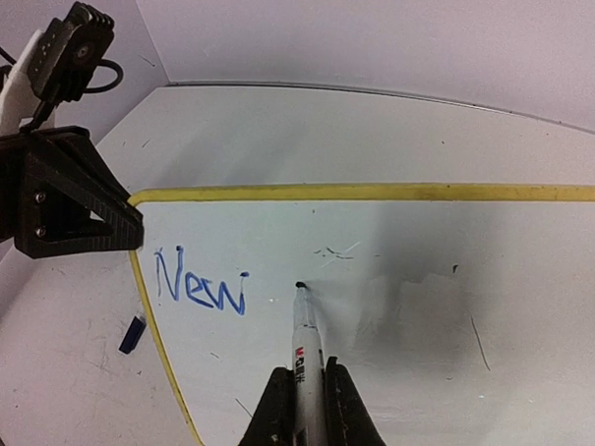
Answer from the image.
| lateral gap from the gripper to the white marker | Left: 0.2 centimeters. |
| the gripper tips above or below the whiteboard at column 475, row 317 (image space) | Below. |
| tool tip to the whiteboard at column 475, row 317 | 7.7 centimeters. |
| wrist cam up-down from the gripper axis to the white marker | Up: 0.3 centimeters. |
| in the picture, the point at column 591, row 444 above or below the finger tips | Below. |
